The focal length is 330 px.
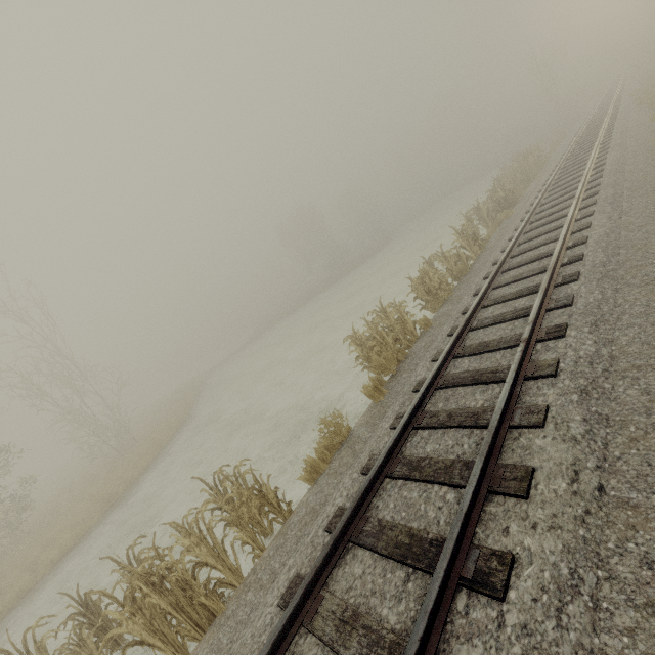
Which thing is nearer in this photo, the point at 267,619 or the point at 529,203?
the point at 267,619

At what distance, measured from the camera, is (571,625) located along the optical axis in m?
2.44

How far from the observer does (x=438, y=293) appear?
1098cm

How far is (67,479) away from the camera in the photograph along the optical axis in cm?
3042

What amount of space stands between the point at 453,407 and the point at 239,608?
4.26 meters

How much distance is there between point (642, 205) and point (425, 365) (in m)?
6.76

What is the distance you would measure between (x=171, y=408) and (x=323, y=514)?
28144mm

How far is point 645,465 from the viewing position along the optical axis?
3127mm

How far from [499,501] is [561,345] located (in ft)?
9.39

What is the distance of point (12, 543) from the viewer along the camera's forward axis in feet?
58.5

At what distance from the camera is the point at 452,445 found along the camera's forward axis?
4605 millimetres

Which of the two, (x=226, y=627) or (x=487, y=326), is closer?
(x=226, y=627)

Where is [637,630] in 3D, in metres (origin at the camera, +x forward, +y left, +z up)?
(2.28, -2.15, -2.11)

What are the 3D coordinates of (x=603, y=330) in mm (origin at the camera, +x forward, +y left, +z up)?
(4945, -4165, -39)

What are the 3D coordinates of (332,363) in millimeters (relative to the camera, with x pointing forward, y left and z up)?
(14688, -207, -1629)

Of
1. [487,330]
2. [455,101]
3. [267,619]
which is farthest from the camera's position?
[455,101]

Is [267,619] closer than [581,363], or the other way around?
[267,619]

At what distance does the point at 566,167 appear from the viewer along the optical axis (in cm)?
1625

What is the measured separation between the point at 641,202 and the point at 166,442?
77.4ft

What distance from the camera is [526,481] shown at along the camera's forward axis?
3457 millimetres

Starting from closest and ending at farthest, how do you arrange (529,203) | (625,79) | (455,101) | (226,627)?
(226,627), (529,203), (625,79), (455,101)
